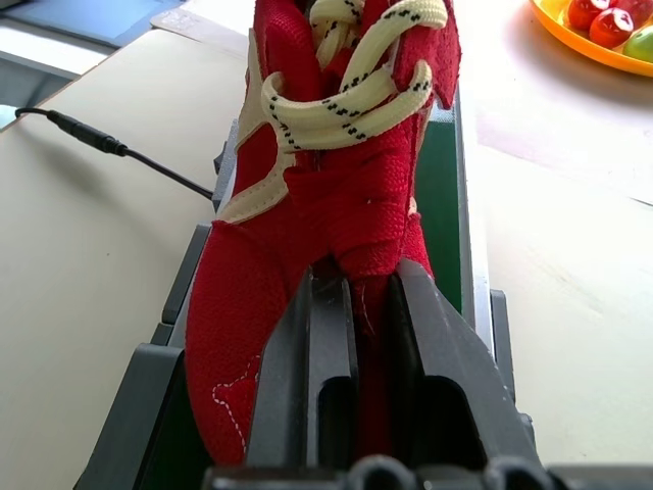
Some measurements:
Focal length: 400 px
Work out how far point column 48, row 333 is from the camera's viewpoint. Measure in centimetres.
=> 16.6 cm
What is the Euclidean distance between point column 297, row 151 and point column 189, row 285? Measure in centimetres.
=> 6.3 cm
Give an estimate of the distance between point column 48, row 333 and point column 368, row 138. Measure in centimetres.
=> 16.4 cm
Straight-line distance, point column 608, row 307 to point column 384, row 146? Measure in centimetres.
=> 17.6 cm
